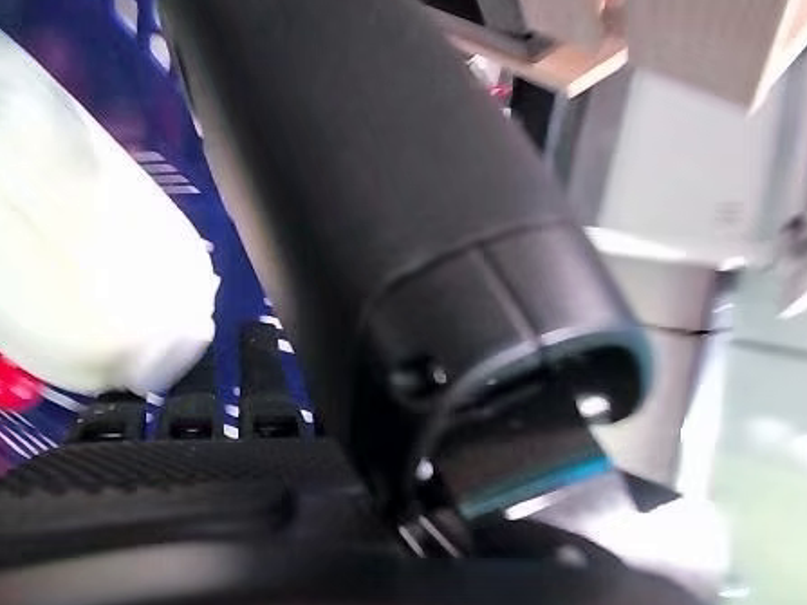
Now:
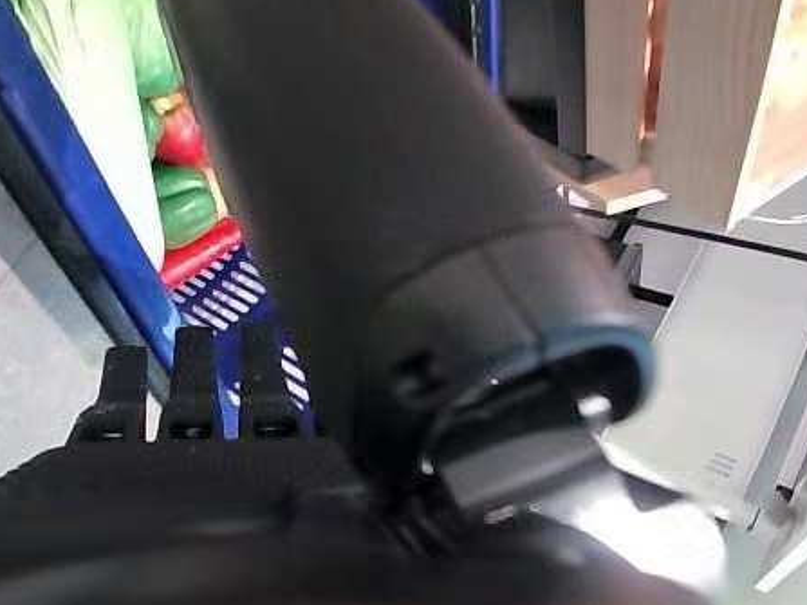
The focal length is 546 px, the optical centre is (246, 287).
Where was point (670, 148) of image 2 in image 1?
[652, 17]
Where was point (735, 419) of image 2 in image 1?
[734, 164]
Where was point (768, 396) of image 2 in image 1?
[765, 128]
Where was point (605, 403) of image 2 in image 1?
on the gripper
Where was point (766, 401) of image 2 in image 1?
[764, 134]
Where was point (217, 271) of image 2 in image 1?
hidden
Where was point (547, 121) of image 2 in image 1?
out of view
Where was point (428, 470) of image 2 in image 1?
on the gripper
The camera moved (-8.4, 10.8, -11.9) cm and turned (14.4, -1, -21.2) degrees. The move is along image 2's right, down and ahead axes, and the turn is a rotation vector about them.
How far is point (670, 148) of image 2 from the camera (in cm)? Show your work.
Same point in image 1: (652, 17)
Lens distortion: small
Corrected for the turn = (652, 17) rotated by (-14.4, 1, 21.2) degrees = (688, 321)
Shift in y = 321 - 148 = 173 px
Pixels from centre = 321 - 287 = 34 px
Depth = (focal length * move down - pixels from centre * move ahead) / shift = (546 * 10.8 - 34 * (-11.9)) / 173 = (5896.8 - (-404.6)) / 173 = 6301.4 / 173 = 36.4 cm
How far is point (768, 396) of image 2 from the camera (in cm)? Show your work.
Same point in image 1: (765, 128)
Lens distortion: small
Corrected for the turn = (765, 128) rotated by (-14.4, 1, 21.2) degrees = (783, 466)
Shift in y = 466 - 396 = 70 px
Pixels from centre = 466 - 287 = 179 px
Depth = (focal length * move down - pixels from centre * move ahead) / shift = (546 * 10.8 - 179 * (-11.9)) / 70 = (5896.8 - (-2130.1)) / 70 = 8026.9 / 70 = 114.7 cm
